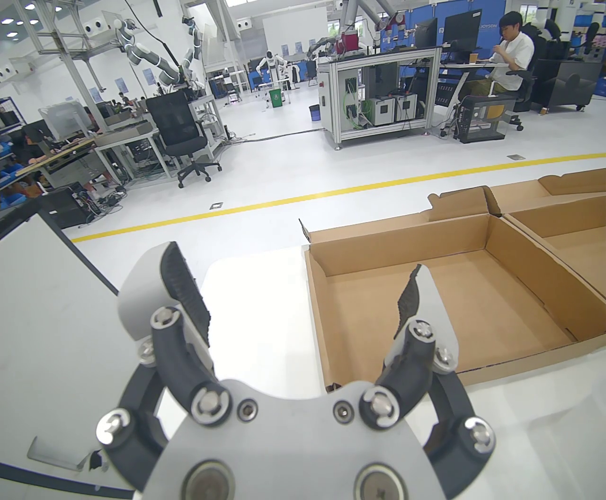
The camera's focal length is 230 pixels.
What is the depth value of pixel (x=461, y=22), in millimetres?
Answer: 2080 millimetres.
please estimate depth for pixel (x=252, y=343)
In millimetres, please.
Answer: 345 millimetres.
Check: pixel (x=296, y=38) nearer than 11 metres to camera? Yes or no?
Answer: Yes.
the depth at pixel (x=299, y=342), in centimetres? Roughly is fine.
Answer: 33 centimetres.
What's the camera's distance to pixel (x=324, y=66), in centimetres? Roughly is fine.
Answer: 259 centimetres.
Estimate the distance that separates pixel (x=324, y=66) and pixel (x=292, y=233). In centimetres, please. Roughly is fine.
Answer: 225 centimetres.
